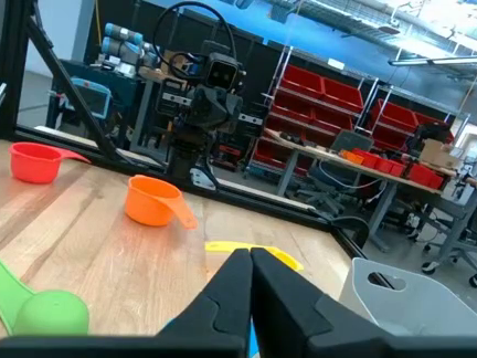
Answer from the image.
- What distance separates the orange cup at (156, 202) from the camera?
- The camera is 52.1 centimeters from the orange cup at (156, 202).
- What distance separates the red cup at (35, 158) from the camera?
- The camera is 53.4 centimeters from the red cup at (35, 158).
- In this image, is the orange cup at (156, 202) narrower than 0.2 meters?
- Yes
